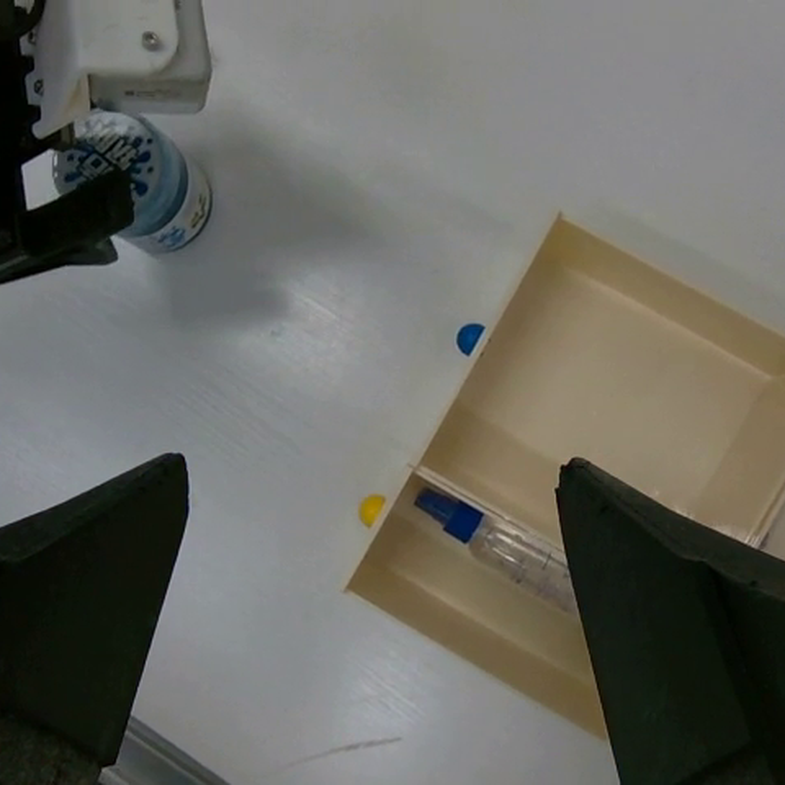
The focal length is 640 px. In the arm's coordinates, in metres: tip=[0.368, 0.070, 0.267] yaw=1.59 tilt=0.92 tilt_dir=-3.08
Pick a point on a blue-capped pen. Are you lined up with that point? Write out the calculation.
Blue-capped pen: at (512, 551)
Going straight down, the gripper lands at: (410, 436)
Error right in the picture ≈ 0.061 m
Error up in the picture ≈ -0.066 m
Picture right, in the arm's axes = (cos(yaw), sin(yaw)) = (cos(1.59), sin(1.59)) = (-0.019, 1.000)
Picture up, in the arm's axes = (-sin(yaw), cos(yaw)) = (-1.000, -0.019)
Move = error right · picture right + error up · picture up = 0.061 · (-0.019, 1.000) + (-0.066) · (-1.000, -0.019) = (0.065, 0.062) m
New position = tip + move = (0.368, 0.070) + (0.065, 0.062) = (0.433, 0.132) m
Length of the move = √(0.065² + 0.062²) = 0.090 m
Lined up (within 0.02 m)? 0.090 ≥ 0.02, so no
